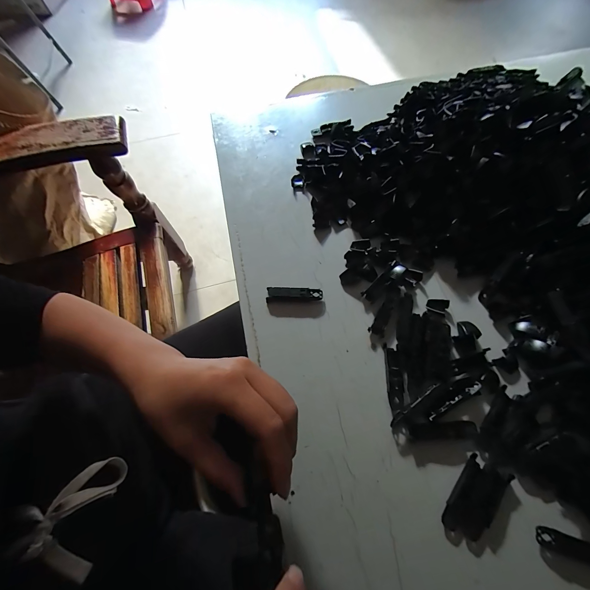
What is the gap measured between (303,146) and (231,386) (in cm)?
37.7

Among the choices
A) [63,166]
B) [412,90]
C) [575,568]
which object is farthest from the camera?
[63,166]

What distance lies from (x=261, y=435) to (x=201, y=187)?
125.8 centimetres

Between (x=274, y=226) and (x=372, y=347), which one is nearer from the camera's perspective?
(x=372, y=347)

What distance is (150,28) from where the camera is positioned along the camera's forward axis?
1.943m

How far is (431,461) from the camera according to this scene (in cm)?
26.3

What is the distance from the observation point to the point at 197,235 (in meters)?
1.098

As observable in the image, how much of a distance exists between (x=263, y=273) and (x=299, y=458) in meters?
0.204

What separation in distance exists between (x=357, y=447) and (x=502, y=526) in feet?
0.439

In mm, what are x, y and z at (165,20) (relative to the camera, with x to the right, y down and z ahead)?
(-934, -1977, 2021)

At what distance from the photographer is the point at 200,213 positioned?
116.1 cm

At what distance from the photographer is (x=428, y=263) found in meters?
0.343

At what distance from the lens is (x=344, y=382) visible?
0.292 metres

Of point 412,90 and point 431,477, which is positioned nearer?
point 431,477

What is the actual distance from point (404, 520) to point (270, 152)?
0.472 metres

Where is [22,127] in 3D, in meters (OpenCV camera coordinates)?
(-0.502, -0.308, 0.518)

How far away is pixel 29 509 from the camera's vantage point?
0.256 metres

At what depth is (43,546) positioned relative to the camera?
247 mm

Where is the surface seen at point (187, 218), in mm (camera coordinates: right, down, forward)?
(-436, -309, 1140)

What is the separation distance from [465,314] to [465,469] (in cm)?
15.6

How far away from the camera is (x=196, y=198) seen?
1197 mm

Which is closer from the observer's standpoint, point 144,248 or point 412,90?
point 412,90

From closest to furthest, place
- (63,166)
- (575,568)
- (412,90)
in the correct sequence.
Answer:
(575,568), (412,90), (63,166)
